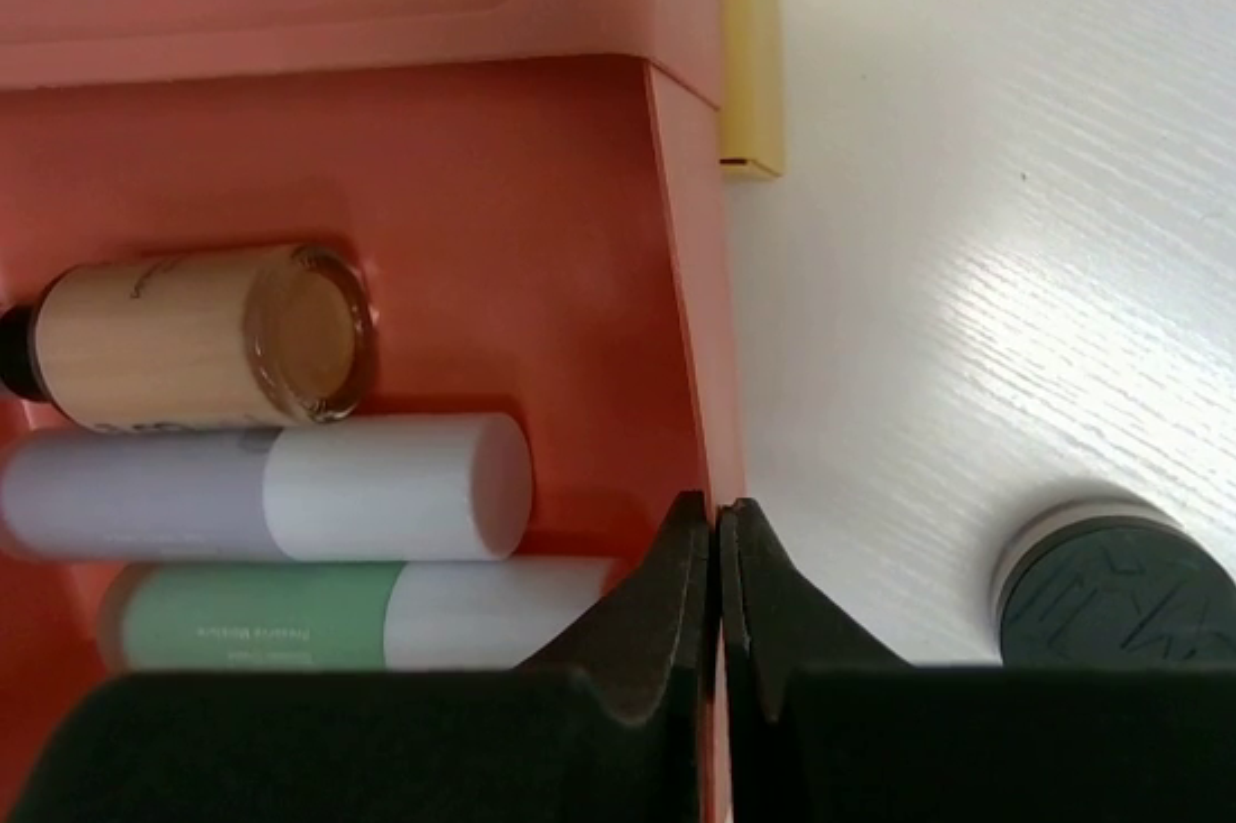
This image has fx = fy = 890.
> Set the gripper width for the brownish tube @ <189, 339>: how wide is it in cm? A rough figure will do. Just the number.
4
> Let me check the distance from the white tube @ <270, 489> to the brownish tube @ <189, 339>. Report lengths in cm. A rough figure will do. Just the number.
3
